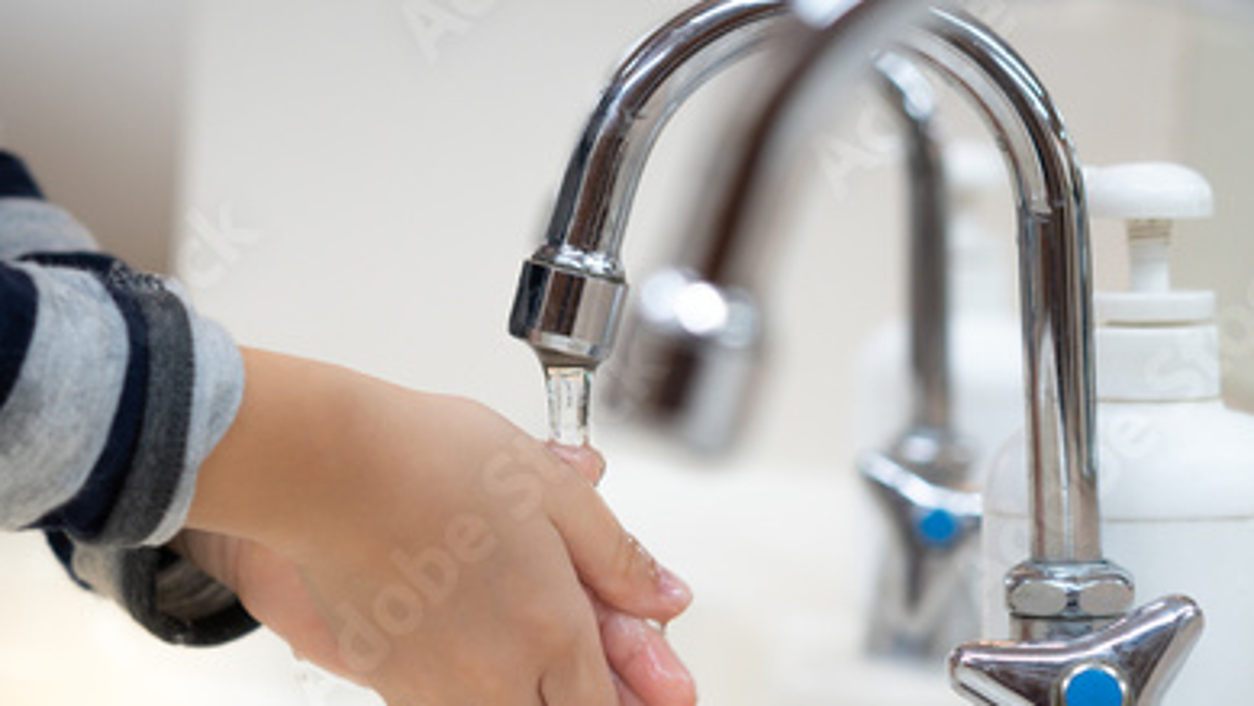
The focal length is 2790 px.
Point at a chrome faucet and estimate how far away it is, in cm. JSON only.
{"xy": [933, 440], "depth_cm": 94.4}
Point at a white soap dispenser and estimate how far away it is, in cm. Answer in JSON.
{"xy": [1191, 533], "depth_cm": 66.3}
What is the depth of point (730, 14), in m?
0.58
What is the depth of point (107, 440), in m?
0.63
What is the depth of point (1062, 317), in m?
0.62
